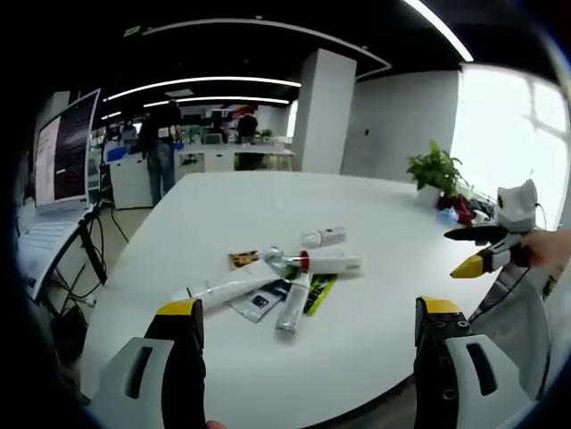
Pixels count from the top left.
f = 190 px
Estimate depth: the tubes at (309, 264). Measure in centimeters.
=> 33.2 cm
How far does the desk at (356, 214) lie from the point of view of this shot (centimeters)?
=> 65.7 cm
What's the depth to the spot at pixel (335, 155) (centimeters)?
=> 290.0 cm
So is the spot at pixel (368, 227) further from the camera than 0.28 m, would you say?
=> Yes
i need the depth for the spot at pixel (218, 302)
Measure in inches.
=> 9.6 in
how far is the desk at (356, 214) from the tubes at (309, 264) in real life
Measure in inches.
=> 15.1 in
